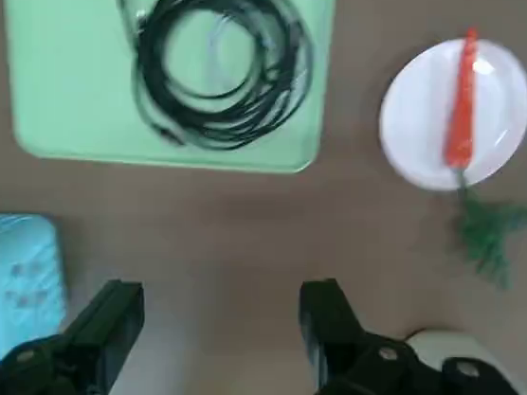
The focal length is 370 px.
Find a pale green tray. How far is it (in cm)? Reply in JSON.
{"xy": [70, 58], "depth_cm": 44.4}
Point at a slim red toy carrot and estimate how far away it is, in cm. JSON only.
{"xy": [460, 138], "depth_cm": 44.7}
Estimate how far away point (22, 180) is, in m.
0.478
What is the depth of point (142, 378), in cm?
55.0
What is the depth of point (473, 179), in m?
0.476
